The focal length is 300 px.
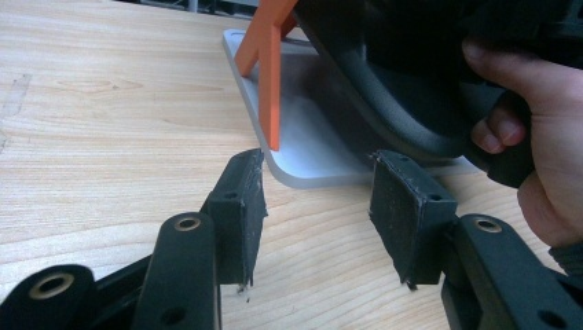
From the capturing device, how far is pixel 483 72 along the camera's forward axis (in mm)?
170

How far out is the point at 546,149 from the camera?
5.66 inches

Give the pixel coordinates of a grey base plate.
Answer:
(310, 147)

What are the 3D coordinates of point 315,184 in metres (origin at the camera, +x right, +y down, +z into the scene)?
(0.018, 0.015, 0.229)

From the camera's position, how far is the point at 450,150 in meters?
0.18

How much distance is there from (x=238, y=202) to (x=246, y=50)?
0.24m

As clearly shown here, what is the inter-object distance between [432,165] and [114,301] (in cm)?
27.7

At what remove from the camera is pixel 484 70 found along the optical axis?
0.17 metres

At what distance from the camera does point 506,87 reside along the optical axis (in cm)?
16.2

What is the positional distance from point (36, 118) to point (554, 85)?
1.024 ft

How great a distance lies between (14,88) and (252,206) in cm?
25.4

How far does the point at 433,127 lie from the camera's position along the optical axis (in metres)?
0.18

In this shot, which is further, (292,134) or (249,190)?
(292,134)

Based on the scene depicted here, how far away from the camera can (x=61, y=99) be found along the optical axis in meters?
0.23

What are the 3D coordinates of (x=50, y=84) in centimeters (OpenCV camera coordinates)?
(-19.4, -6.5, 23.8)

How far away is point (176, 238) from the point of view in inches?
2.57

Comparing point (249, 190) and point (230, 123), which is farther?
point (230, 123)

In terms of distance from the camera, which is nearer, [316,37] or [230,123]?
[316,37]
